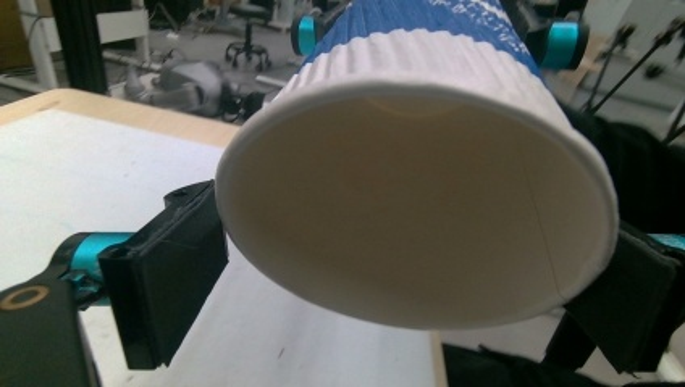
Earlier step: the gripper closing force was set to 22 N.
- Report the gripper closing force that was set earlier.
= The gripper closing force was set to 22 N.
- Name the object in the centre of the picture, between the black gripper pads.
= It is a paper cup with its open end facing the camera.
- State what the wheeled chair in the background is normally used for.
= It is normally used for sitting on, such as when working at a desk.
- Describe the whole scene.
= A blue and white paper cup is held between black gripper pads, with its open rim facing the camera. Beneath it is a table with a white surface and a wooden edge. Behind it is a cluttered room with an office chair and other equipment on a grey floor.
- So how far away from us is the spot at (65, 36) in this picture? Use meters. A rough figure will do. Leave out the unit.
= 1.1
